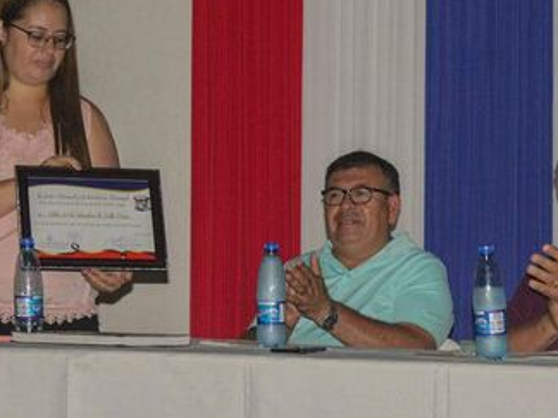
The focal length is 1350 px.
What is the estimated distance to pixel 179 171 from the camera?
485 cm

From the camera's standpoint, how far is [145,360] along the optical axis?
2.68m

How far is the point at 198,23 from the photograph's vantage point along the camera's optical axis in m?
4.80

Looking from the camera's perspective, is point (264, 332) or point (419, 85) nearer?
point (264, 332)

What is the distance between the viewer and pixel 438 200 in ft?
15.0

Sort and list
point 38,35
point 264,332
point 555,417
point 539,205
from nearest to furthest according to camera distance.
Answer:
1. point 555,417
2. point 264,332
3. point 38,35
4. point 539,205

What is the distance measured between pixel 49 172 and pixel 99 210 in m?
0.15

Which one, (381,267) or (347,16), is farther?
(347,16)

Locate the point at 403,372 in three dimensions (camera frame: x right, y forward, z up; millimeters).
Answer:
(231, 2506, -303)

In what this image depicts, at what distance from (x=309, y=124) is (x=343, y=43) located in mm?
305

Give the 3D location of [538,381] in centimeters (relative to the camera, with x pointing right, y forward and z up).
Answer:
(46, 240, -31)

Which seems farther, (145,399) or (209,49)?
(209,49)

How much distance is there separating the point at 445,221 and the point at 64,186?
64.3 inches

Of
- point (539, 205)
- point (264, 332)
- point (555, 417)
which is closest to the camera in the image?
point (555, 417)

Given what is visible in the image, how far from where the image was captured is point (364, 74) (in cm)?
465

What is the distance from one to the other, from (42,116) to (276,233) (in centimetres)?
124

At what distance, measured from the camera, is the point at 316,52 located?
4.70m

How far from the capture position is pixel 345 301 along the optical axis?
365 cm

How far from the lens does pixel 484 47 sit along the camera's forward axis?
178 inches

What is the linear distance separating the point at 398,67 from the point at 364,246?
1.12 m

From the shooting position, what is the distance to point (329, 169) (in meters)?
3.77

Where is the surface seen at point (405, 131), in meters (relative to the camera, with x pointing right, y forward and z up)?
(0.43, 4.61, 0.26)

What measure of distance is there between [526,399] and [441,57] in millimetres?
2311
